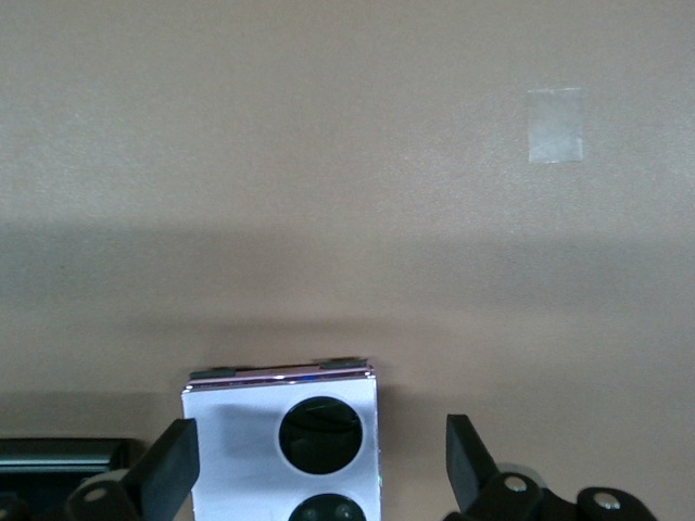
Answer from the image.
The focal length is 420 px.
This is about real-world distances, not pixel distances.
[request] How far is pixel (25, 388) away from pixel (566, 447)? Tell me briefly.
[reply] About 23.0cm, straight-line.
[request] How far is pixel (267, 236) away from pixel (172, 464)? Tell me briefly.
[reply] About 8.6cm, straight-line.
[request] How far is pixel (265, 347) away from pixel (149, 390)? Tell me briefly.
[reply] About 5.0cm, straight-line.
